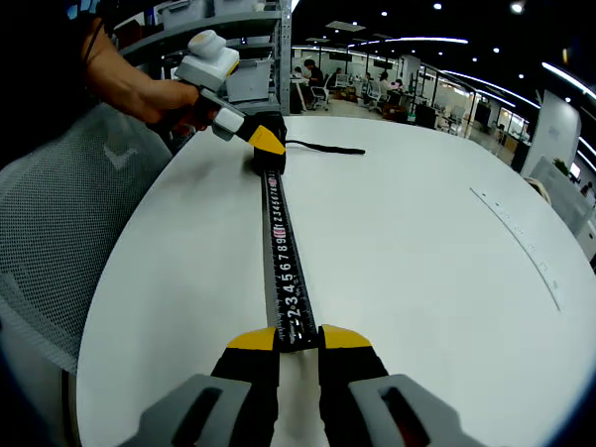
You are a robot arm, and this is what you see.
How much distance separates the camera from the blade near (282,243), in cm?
17.7 centimeters.
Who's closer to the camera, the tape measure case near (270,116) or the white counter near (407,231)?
The white counter.
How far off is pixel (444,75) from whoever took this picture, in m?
3.641 meters.
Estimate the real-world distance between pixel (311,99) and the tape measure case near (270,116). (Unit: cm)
434.2 centimeters.
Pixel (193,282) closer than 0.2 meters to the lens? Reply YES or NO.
YES.
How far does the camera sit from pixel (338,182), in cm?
27.8 centimeters.
